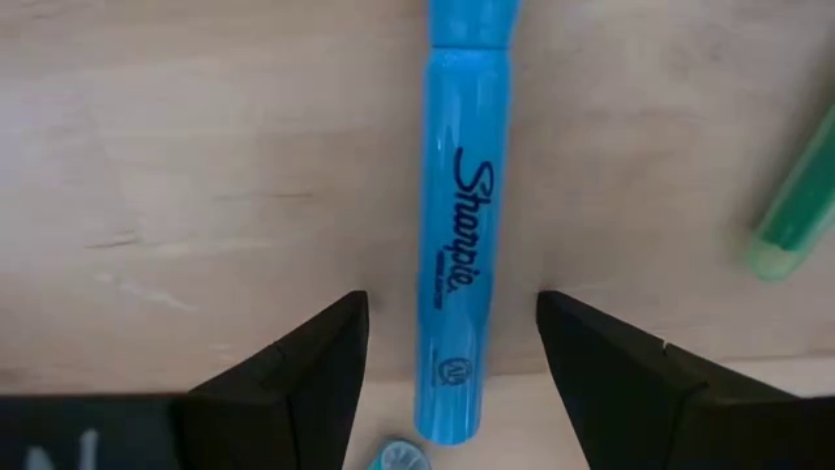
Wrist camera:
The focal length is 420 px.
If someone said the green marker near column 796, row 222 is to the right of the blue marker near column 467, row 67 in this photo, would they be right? yes
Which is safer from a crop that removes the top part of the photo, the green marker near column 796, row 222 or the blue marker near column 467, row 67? the green marker
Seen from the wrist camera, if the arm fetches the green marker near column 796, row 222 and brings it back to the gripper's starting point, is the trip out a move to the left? no
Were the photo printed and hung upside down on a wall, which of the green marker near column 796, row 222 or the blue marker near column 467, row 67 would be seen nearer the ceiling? the green marker
